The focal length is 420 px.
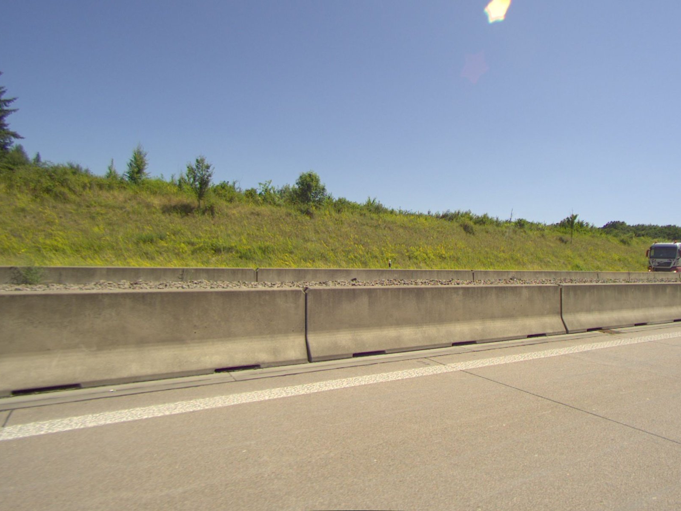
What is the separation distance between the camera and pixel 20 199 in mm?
26545

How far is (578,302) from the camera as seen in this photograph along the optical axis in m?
9.30

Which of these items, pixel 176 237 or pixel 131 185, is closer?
pixel 176 237

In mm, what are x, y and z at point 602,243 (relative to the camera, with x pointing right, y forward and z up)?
(37711, 58736, 1614)

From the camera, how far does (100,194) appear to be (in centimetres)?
2950

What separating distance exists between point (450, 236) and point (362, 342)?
125 feet

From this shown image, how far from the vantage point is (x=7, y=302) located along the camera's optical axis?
4.52 meters

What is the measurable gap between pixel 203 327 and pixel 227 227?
87.9ft

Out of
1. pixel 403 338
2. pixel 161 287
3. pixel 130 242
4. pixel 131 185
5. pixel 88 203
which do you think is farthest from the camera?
pixel 131 185

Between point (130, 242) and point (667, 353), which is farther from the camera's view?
point (130, 242)

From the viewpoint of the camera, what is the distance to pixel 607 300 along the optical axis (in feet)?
32.5

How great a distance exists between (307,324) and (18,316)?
333cm

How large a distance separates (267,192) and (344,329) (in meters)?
32.7

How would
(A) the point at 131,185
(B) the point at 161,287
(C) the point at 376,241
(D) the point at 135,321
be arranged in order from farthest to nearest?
(C) the point at 376,241, (A) the point at 131,185, (B) the point at 161,287, (D) the point at 135,321

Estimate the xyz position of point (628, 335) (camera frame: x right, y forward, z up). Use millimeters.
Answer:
(5930, 8369, -1588)

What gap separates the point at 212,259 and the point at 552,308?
73.8 ft

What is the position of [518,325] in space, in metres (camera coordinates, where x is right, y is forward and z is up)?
(3.55, 8.17, -1.34)

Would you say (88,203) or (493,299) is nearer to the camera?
(493,299)

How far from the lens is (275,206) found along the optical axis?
3611cm

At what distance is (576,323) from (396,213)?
34.1m

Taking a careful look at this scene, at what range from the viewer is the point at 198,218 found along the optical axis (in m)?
30.9

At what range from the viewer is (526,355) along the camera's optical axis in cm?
651

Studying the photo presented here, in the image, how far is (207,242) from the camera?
28.4 m
